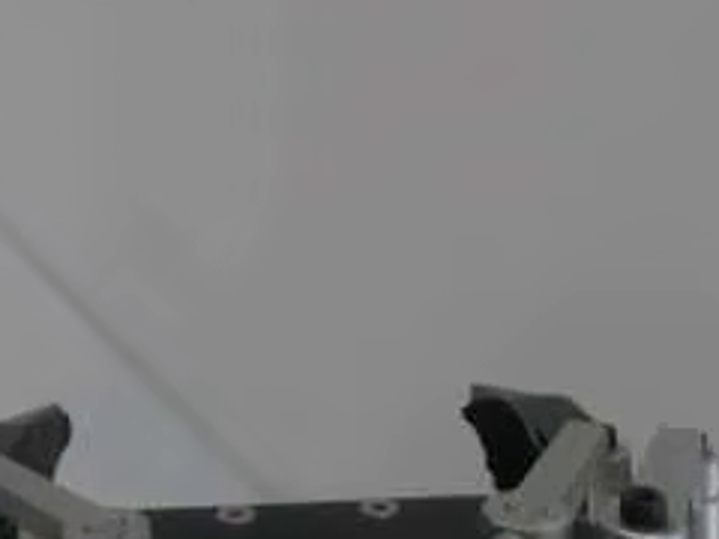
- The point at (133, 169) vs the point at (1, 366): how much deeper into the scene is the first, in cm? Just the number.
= 8.4
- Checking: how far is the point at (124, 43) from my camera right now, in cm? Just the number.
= 60.4
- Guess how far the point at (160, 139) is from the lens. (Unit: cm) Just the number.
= 62.1
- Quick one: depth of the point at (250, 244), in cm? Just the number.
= 63.8
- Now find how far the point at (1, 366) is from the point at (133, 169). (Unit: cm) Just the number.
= 15.7
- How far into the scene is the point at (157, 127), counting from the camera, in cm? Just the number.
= 61.9
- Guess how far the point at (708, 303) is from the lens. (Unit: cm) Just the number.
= 63.6
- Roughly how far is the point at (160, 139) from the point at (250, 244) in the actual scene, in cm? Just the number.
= 8.9
